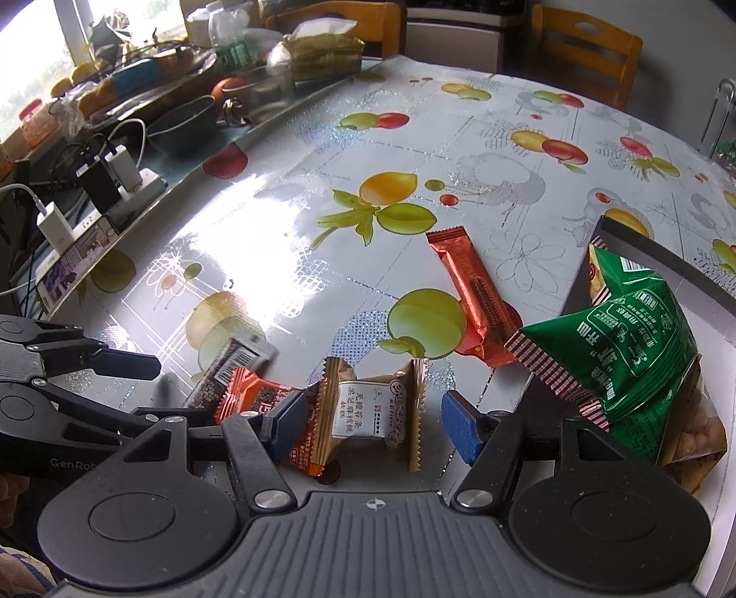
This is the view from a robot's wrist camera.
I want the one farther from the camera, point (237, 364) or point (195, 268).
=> point (195, 268)
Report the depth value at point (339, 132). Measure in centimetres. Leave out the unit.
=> 40
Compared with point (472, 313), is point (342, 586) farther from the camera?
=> No
